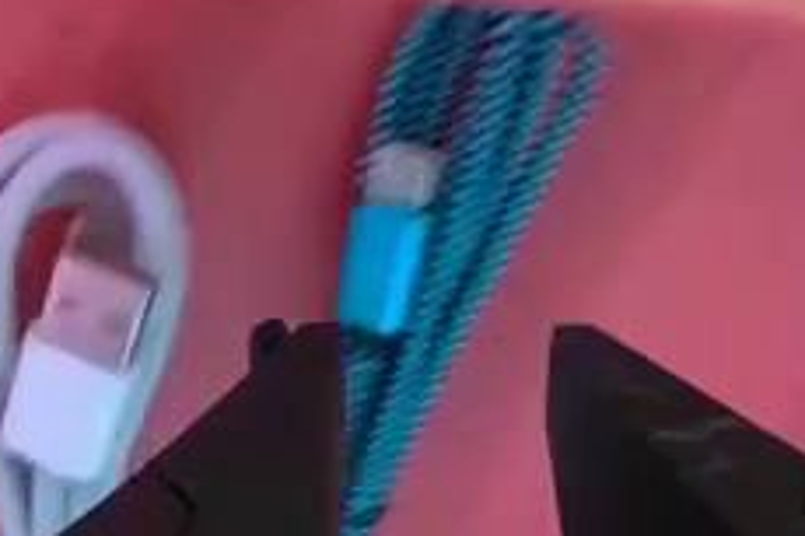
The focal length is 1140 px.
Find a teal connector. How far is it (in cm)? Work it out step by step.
Location: (383, 229)
Opposite edges: (371, 330), (392, 205)
Size in the image = √((392 - 371)² + (330 - 205)²) = 127 px
Real size ≈ 1.7 cm
Distance = focal length · real size / size in the image = 1140 · 1.7 / 127 = 15.3 cm
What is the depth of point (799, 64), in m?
0.169
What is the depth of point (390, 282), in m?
0.149
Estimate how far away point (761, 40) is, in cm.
16.6
